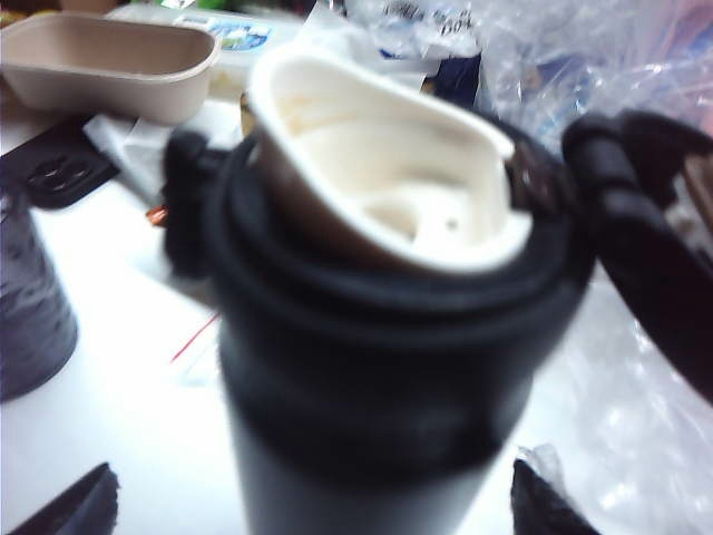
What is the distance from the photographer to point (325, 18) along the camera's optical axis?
1.478ft

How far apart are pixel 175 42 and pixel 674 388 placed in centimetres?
48.3

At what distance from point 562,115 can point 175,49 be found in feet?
1.175

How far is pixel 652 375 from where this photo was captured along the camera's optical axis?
302 mm

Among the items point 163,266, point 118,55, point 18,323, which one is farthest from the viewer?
point 118,55

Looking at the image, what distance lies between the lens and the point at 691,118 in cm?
26.4

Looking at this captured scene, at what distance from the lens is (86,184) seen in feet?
1.236

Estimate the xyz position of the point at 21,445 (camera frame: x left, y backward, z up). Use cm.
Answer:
(16.5, -24.6, -8.7)

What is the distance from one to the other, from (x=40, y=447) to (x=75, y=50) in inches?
15.40

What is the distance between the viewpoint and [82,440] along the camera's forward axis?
9.84 inches

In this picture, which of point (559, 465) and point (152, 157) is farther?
point (152, 157)

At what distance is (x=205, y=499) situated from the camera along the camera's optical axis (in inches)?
9.25

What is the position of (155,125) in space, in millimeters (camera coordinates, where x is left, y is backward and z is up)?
(175, -429, 119)

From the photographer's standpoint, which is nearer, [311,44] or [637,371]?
[637,371]

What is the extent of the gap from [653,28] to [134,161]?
13.59 inches

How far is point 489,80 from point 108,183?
289 millimetres

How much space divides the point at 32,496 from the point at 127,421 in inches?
1.94

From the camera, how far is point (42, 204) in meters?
0.364

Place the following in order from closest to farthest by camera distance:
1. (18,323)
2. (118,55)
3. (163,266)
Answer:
(18,323) → (163,266) → (118,55)

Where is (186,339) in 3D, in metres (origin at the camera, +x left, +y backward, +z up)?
(0.103, -0.296, -0.043)

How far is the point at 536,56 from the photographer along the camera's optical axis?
0.307 metres

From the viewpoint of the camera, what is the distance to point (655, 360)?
31.0 cm
